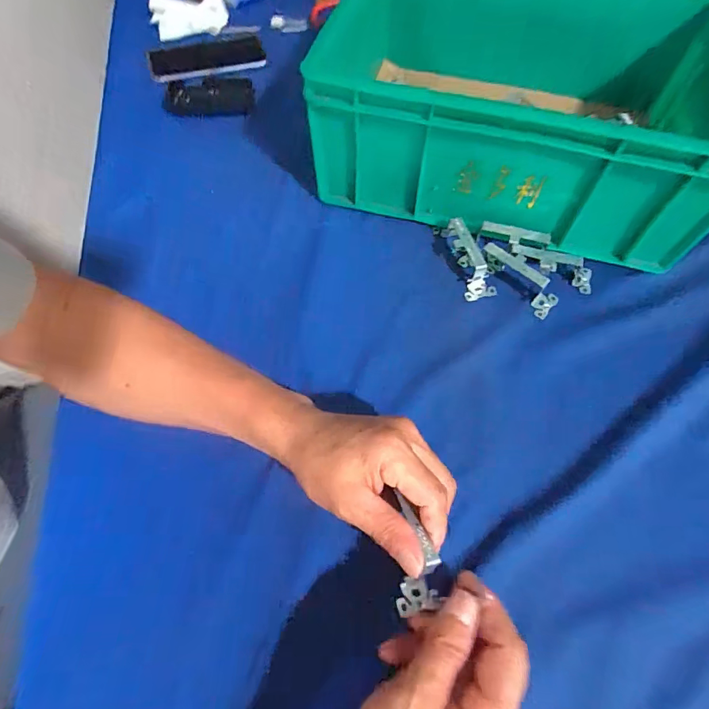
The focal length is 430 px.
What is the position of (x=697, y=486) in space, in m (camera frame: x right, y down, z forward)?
(0.282, 0.108, 0.341)

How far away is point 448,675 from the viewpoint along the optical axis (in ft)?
0.735

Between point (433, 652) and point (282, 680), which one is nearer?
point (433, 652)

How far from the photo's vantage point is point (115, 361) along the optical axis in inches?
12.81

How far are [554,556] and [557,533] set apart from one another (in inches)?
0.66

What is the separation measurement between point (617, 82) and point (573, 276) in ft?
1.065

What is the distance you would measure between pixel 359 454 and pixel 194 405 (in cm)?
13.7

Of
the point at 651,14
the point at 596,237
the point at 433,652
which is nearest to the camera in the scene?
the point at 433,652

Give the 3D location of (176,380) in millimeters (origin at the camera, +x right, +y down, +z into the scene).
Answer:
(-133, 19, 327)

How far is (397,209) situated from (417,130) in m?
0.104

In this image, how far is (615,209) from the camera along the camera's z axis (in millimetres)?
397

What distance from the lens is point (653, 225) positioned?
0.400 metres

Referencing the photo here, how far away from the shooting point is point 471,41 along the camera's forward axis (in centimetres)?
53.0

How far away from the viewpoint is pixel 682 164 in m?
0.342

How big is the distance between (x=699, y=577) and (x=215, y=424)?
0.378 m

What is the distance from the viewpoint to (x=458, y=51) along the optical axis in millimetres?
544

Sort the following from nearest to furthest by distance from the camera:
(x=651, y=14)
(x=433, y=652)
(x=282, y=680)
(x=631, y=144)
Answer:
(x=433, y=652)
(x=282, y=680)
(x=631, y=144)
(x=651, y=14)

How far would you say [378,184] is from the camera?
0.457 meters

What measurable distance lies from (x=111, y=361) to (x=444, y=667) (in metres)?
0.296

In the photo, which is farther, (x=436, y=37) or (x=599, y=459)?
(x=436, y=37)

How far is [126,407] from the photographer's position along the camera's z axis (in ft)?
1.112

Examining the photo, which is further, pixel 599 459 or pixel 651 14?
pixel 651 14

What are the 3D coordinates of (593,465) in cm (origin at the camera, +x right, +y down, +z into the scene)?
(19.4, 9.0, 34.1)
